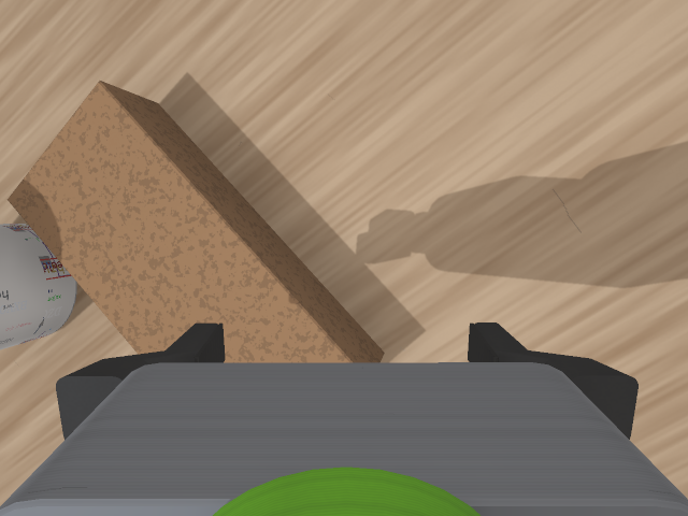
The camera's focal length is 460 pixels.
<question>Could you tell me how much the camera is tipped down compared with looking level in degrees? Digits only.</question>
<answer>76</answer>
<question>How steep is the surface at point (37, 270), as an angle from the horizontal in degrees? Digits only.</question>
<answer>90</answer>
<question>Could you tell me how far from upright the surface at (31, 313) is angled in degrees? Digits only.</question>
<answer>0</answer>
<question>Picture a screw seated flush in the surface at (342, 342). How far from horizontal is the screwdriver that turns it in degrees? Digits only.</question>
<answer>1</answer>
